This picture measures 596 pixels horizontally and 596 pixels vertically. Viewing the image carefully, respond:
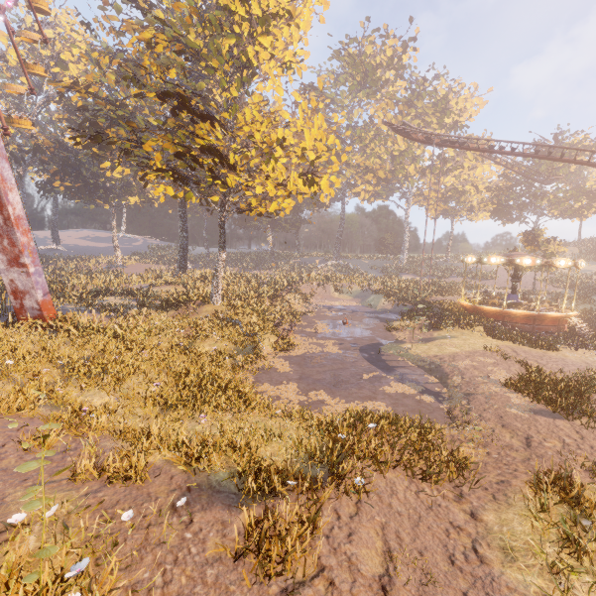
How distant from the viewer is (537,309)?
22.9m

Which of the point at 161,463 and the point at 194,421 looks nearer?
the point at 161,463

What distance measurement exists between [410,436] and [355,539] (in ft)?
11.4

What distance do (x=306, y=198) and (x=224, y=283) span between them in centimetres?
4648

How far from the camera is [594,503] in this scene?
18.4 ft

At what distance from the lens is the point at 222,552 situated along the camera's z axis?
4.57 meters

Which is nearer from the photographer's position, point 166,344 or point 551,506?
point 551,506

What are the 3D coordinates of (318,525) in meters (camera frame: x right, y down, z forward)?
(0.33, 3.60, 5.05)

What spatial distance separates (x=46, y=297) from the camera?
1527 centimetres

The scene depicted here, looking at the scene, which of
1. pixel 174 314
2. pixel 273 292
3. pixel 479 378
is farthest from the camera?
pixel 273 292

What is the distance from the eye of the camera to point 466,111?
54519mm

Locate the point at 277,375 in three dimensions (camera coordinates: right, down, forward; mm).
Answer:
(-856, 3151, 12913)

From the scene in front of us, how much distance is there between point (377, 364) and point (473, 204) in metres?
55.5

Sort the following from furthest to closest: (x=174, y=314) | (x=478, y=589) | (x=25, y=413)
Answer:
(x=174, y=314) → (x=25, y=413) → (x=478, y=589)

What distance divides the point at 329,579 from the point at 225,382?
23.9 feet

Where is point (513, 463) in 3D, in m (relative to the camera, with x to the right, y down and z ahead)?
(4.90, 3.78, 7.29)

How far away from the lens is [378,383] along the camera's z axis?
498 inches

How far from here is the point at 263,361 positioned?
1451 centimetres

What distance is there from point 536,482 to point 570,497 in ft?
2.03

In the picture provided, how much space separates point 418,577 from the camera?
4512 mm

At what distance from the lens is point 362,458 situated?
6690 millimetres

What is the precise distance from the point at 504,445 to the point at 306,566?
20.5 feet

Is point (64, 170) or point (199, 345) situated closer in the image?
point (199, 345)
